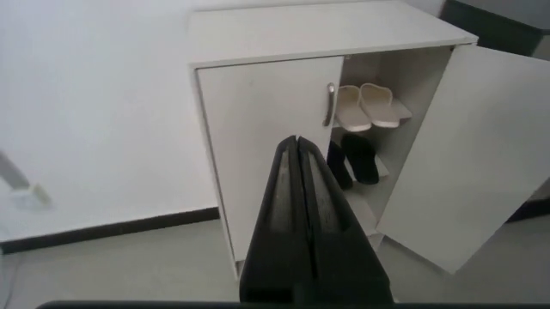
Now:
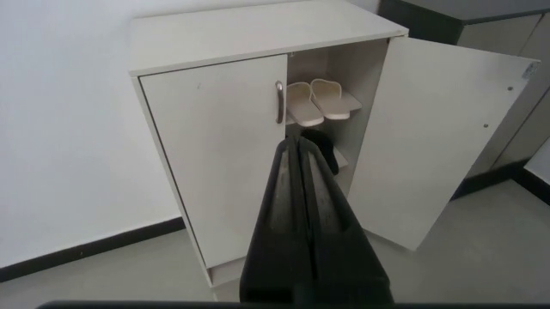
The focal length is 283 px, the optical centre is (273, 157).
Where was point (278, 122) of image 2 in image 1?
[325, 125]
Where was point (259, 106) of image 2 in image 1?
[307, 106]
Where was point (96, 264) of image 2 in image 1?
[134, 242]
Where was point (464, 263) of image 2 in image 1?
[509, 295]
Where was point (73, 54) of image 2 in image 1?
[135, 43]
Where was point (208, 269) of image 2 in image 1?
[236, 263]
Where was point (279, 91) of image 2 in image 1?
[330, 93]
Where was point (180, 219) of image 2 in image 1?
[217, 209]
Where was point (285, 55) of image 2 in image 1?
[341, 57]
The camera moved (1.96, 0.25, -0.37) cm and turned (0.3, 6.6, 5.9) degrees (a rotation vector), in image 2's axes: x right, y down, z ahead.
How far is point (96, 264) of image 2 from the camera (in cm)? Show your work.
Match in image 1: (134, 242)
Lens distortion: small
Corrected for the turn = (134, 242) rotated by (-0.3, -6.6, -5.9) degrees = (101, 266)
Shift in x = 101 - 96 = 5 px, too small to triangulate
Estimated depth ~ 92.5 cm
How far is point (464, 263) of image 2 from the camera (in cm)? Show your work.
Match in image 1: (509, 295)
Lens distortion: small
Corrected for the turn = (509, 295) rotated by (-0.3, -6.6, -5.9) degrees = (470, 264)
Shift in x = 470 - 464 = 6 px, too small to triangulate
Estimated depth ~ 98.3 cm
